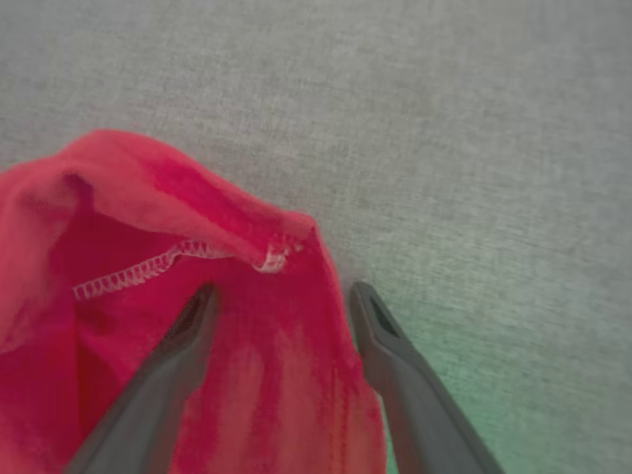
How far apart are the spot at (370, 422) and the spot at (410, 428) in real space, point to point? Reply in plain English.
I'd say 0.03 meters.

Tell me the distance between the camera and the spot at (207, 343). Reply in plain English.
It's roughly 0.08 meters from the lens.

which is nearer, the spot at (507, 266) or the spot at (208, 298)
Reply in plain English.
The spot at (208, 298) is in front.

Range to the spot at (370, 422)? Reply in plain English.
Depth: 0.09 meters.

How far do you reckon the spot at (507, 266) is from the spot at (587, 419)? Reply in plain English.
Roughly 0.05 meters.

Could you estimate how far the spot at (410, 428) is from the camera? Reply in plain English.
0.06 meters or so.

